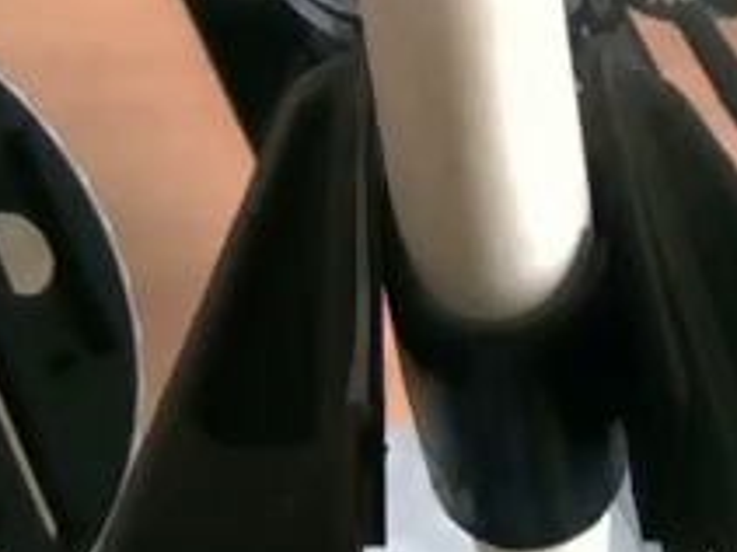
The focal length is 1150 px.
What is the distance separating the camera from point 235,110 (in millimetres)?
585

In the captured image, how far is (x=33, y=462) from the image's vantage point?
195 millimetres

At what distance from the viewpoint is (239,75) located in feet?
1.96

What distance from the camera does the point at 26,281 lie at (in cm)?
20.4

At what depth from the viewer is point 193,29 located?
58.2 centimetres

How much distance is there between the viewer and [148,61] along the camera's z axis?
54.5 cm
